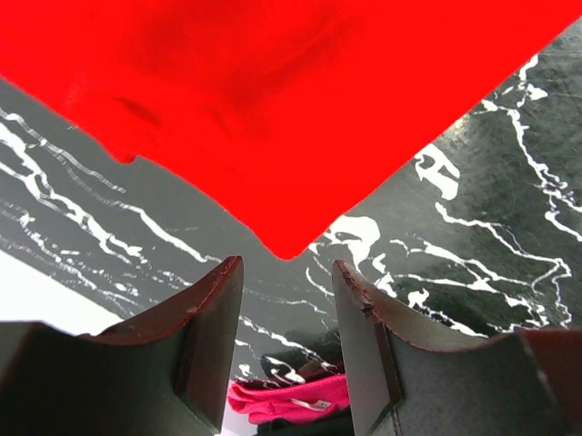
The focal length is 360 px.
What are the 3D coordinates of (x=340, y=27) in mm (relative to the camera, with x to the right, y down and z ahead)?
(16, -63, 114)

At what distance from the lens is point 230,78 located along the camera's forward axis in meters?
0.132

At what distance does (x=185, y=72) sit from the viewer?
132mm

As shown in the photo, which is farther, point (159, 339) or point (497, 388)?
point (159, 339)

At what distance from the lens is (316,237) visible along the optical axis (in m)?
0.177

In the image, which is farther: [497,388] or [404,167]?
[404,167]

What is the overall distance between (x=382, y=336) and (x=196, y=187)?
12.6cm

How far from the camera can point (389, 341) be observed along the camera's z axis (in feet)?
0.234

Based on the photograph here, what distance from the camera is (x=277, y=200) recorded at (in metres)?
0.170

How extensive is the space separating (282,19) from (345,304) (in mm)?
98

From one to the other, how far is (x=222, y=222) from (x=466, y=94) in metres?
0.133

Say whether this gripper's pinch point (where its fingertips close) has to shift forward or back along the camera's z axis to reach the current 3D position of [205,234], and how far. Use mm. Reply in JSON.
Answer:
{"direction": "forward", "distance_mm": 59}

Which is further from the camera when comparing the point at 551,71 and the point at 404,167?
the point at 404,167

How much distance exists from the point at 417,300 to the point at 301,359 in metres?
0.123

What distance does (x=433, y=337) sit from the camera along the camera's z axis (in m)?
0.071

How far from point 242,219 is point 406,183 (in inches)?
3.24

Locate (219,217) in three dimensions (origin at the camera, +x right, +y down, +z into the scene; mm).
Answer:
(-40, -2, 196)

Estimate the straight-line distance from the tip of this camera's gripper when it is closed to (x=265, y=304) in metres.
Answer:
0.103

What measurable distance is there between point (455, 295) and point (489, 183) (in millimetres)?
75

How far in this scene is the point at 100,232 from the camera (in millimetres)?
235

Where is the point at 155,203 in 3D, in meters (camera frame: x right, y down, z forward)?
(-0.078, -0.010, 0.201)

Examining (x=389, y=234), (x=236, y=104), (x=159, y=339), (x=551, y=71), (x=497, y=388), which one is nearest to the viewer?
(x=497, y=388)

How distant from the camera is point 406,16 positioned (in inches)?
4.28

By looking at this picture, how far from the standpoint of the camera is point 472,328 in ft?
0.678

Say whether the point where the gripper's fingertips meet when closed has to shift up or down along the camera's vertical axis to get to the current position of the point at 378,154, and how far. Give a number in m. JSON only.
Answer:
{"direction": "up", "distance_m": 0.046}

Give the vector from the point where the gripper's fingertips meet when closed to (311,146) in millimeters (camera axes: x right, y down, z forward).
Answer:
(10, -50, -2)

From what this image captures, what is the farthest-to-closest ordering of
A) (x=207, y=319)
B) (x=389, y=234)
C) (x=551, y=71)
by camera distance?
(x=389, y=234) > (x=551, y=71) > (x=207, y=319)
